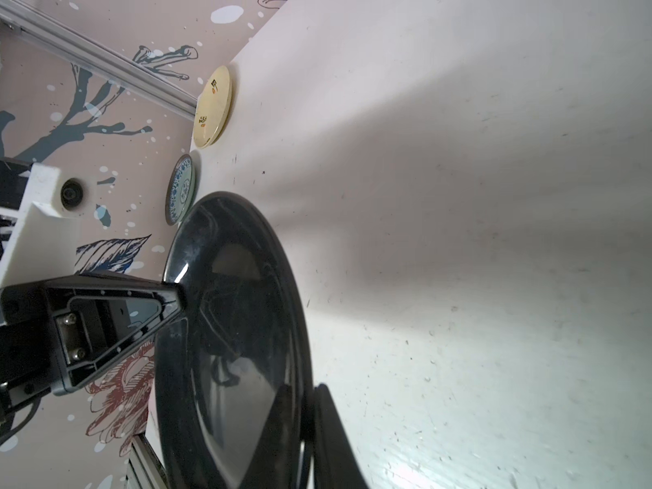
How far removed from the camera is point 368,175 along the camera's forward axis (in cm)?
25.4

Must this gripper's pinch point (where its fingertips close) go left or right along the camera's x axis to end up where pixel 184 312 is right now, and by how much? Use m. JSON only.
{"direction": "left", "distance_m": 0.087}

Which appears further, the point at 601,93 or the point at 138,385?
the point at 138,385

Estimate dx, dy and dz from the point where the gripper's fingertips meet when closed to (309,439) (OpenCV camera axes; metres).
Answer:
(0.004, 0.004, -0.015)

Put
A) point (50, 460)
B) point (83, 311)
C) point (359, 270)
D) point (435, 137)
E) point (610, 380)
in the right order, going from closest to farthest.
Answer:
point (610, 380) < point (83, 311) < point (435, 137) < point (359, 270) < point (50, 460)

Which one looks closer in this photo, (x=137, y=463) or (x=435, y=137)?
(x=435, y=137)

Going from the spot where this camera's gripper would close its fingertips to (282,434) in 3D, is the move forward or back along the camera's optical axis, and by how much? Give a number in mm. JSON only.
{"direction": "back", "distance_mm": 24}

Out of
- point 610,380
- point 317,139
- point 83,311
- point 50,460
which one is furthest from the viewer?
point 50,460

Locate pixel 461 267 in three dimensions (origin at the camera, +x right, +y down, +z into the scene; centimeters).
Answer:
(8.9, 1.5, 19.1)

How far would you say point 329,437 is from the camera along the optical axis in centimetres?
7.0

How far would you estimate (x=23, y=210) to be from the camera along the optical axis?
6.16 inches

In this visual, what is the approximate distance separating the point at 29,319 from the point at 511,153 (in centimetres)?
30.4

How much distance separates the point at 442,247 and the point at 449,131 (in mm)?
82

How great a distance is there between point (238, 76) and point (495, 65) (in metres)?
0.438

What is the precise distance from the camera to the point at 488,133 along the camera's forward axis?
7.62 inches

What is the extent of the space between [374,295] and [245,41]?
1.696 ft

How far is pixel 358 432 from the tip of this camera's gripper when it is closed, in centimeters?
15.9

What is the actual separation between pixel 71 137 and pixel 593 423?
31.03 inches

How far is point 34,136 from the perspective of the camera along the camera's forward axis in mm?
467

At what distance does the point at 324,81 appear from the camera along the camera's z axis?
1.033 feet

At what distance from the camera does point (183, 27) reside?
0.478 meters

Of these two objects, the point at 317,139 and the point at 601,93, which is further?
the point at 317,139

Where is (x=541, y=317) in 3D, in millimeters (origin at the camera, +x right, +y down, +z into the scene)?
(117, 37, 161)

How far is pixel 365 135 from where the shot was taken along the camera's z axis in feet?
0.863

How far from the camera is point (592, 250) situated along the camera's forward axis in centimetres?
15.2

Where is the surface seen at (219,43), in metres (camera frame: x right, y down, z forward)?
(-0.206, -0.362, 0.505)

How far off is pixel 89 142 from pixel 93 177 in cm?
6.9
